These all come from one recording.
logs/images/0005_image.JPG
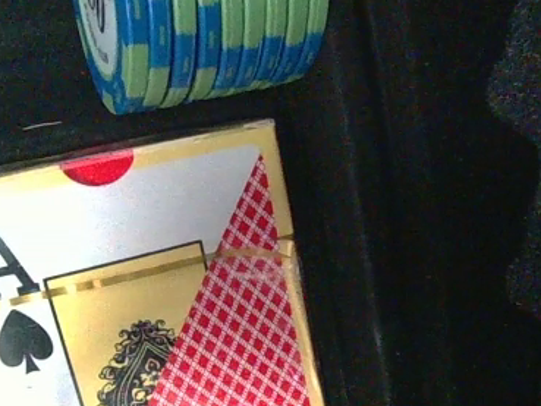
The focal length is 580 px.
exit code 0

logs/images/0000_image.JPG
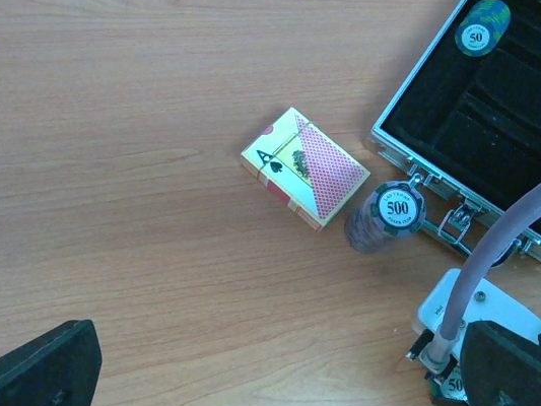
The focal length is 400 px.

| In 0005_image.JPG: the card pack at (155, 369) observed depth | 4 in |
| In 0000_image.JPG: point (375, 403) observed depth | 12 in |
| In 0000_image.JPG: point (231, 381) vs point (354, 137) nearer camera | point (231, 381) |
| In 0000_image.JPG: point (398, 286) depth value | 13 in |
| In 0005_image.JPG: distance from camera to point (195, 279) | 4 in |
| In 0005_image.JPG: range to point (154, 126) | 4 in |
